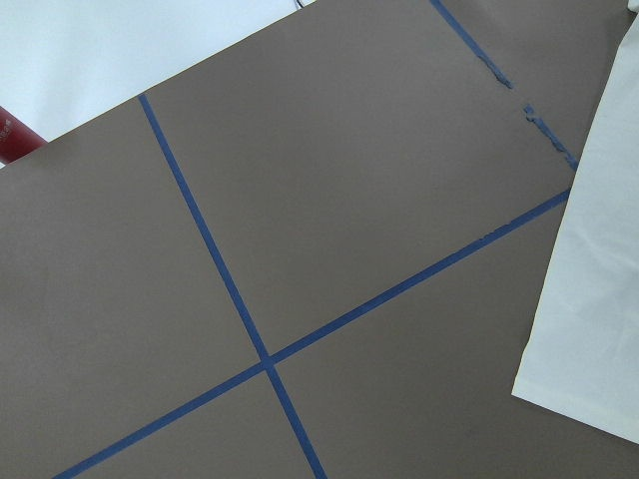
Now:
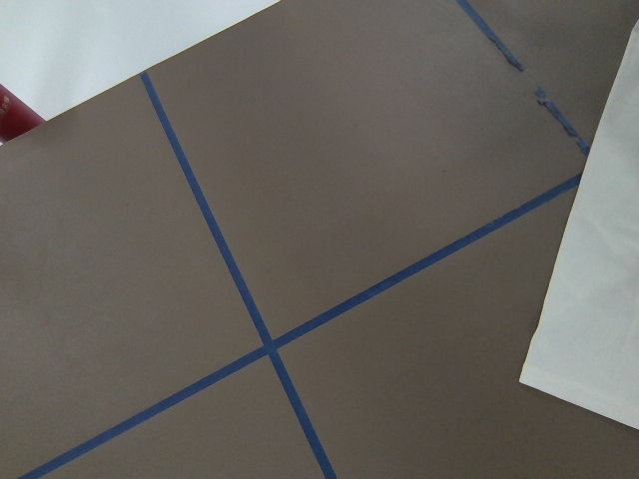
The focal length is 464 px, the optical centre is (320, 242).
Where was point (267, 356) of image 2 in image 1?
[264, 372]
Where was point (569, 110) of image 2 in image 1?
[557, 126]
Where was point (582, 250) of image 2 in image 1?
[572, 264]
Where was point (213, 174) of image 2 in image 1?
[210, 193]
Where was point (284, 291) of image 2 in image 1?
[280, 308]
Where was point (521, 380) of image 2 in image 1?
[513, 393]
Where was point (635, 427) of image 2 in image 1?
[626, 438]
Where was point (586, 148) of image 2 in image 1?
[574, 163]
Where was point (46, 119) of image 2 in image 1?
[47, 140]
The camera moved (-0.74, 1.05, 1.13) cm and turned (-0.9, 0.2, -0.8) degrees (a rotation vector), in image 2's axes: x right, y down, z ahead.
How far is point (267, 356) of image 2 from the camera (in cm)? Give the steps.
Same point in image 1: (264, 372)
Lens distortion: small
Corrected for the turn = (264, 372) rotated by (0.9, -0.2, 0.8) degrees = (261, 363)
Parallax in y = 363 - 356 = 7 px, too small to triangulate
Depth ~ 48.2 cm
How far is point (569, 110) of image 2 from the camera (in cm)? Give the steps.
Same point in image 1: (557, 126)
Lens distortion: small
Corrected for the turn = (557, 126) rotated by (0.9, -0.2, 0.8) degrees = (558, 122)
Parallax in y = 122 - 110 = 12 px
Pixels from centre = 122 - 242 = -120 px
Depth = (focal length * move down - pixels from centre * move ahead) / parallax = (464 * 1.05 - (-120) * 1.13) / 12 = (487.2 - (-135.6)) / 12 = 622.8 / 12 = 51.9 cm
